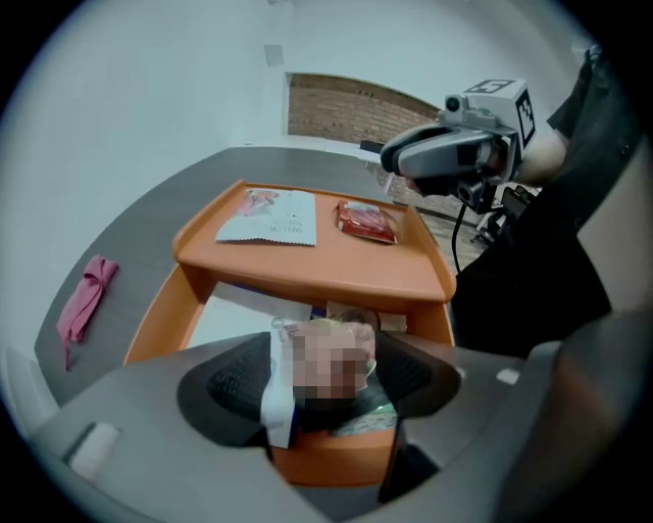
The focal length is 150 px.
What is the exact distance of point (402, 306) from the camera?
0.462 ft

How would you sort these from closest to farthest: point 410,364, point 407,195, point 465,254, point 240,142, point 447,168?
point 410,364
point 447,168
point 240,142
point 465,254
point 407,195

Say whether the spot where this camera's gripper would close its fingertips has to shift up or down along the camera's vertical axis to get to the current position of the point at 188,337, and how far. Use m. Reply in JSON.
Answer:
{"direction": "down", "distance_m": 0.022}

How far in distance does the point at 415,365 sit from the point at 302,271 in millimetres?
86

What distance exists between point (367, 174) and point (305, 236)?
0.55 metres

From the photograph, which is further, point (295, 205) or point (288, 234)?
point (295, 205)

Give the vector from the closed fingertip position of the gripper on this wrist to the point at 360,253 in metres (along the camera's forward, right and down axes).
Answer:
(0.018, 0.023, -0.058)

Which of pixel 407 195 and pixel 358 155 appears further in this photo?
pixel 407 195

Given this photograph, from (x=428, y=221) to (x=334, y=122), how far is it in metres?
1.63

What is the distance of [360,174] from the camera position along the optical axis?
0.53m

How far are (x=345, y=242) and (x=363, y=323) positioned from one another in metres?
0.08

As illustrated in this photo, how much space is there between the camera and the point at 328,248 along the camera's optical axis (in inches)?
4.97

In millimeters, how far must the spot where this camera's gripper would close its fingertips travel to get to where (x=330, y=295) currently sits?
32

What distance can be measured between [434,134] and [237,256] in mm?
228

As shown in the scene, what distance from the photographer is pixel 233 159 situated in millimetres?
532

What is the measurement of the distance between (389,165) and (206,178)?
0.53 metres

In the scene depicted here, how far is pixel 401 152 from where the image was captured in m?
0.10

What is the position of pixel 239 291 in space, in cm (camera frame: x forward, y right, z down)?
(13.7, -8.1, 3.1)

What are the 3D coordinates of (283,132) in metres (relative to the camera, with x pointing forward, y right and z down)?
(1.214, -0.386, -1.224)

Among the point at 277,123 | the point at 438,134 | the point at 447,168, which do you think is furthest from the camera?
the point at 277,123

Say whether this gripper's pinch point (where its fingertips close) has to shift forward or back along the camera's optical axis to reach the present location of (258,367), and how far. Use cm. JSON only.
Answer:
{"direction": "back", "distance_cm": 4.4}

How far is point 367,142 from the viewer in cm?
98.8

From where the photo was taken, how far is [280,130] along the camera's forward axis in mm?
1179

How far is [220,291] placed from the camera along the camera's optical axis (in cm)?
13.3

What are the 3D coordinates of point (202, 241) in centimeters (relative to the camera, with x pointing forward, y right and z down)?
(11.3, -10.4, -1.6)

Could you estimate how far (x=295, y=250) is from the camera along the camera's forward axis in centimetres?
12.0

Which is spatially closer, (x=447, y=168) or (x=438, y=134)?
(x=447, y=168)
